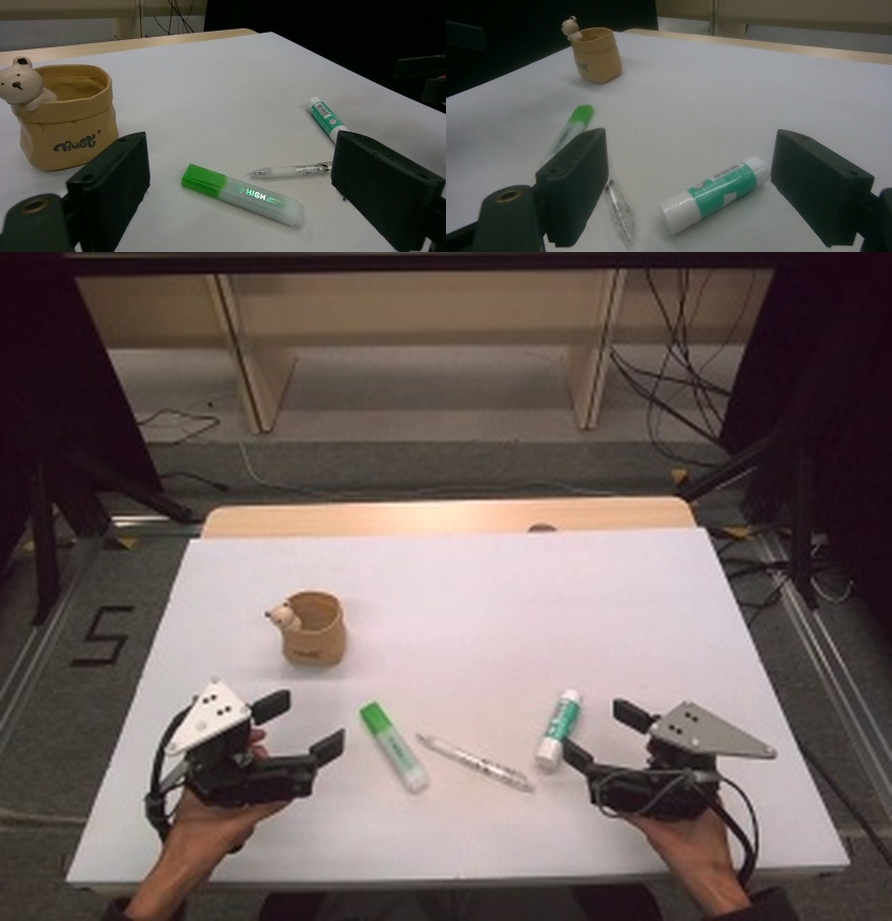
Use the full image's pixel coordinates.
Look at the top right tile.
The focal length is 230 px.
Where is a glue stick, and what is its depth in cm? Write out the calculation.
Location: (717, 193)
Edges: (663, 221), (764, 164)
Span in pixels = sqrt((764 - 663)^2 + (221 - 164)^2) = 116 px
Physical span ≈ 9.5 cm
Distance = focal length * physical span / span in pixels = 230 * 9.5 / 116 = 18.8 cm
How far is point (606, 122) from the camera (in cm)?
31.0
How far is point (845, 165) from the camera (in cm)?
6.8
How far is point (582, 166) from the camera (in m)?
0.07
